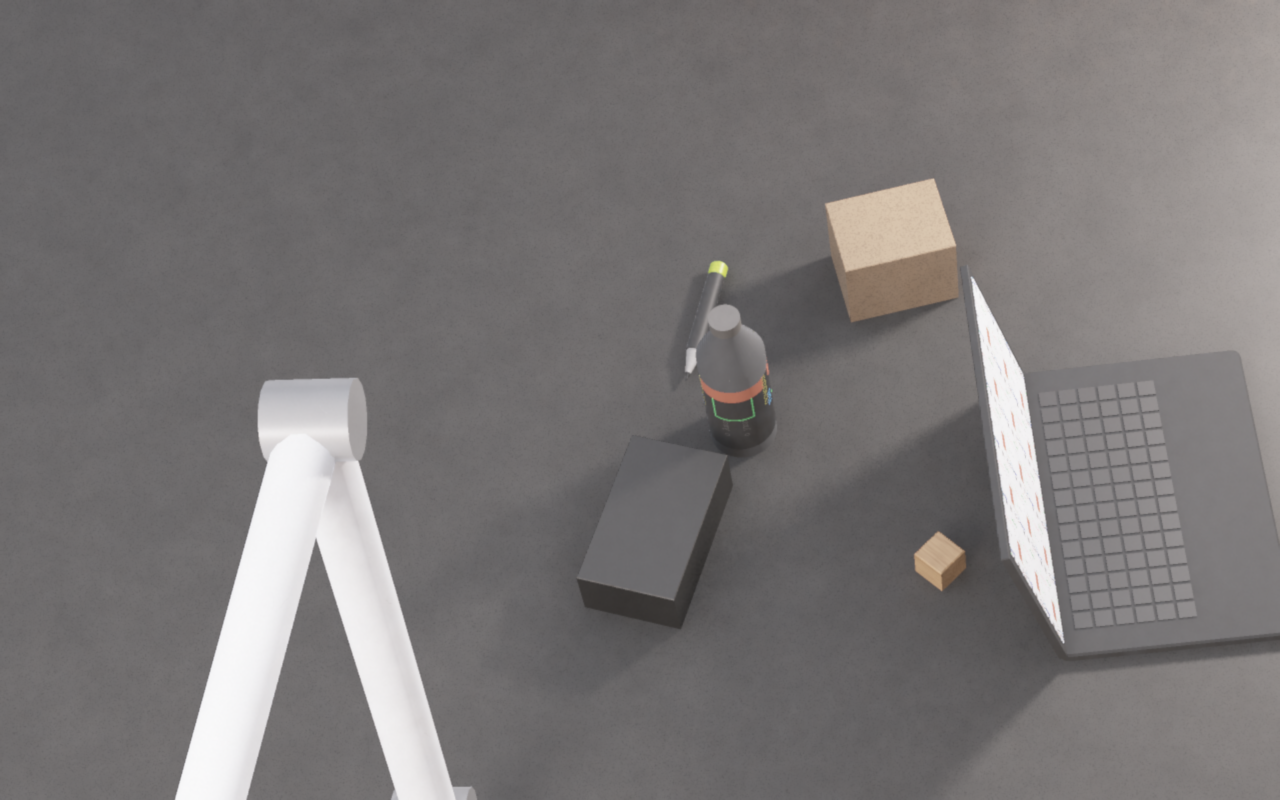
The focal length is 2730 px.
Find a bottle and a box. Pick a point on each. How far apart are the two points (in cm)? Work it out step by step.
Bottle: pixel (735, 385), depth ≈ 257.3 cm
Box: pixel (655, 531), depth ≈ 257.5 cm
Gap in the image plane ≈ 15.7 cm
Depth gap = 257.5 - 257.3 = 0.2 cm
Distance = √(gap in the image plane² + depth gap²) = √(15.7² + 0.2²) = 15.7 cm
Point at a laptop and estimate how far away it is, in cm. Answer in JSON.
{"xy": [1128, 497], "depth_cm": 258.0}
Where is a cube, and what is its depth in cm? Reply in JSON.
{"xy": [940, 561], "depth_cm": 254.4}
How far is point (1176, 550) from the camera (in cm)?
254.2
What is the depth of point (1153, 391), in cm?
264.3
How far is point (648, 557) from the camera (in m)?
2.56
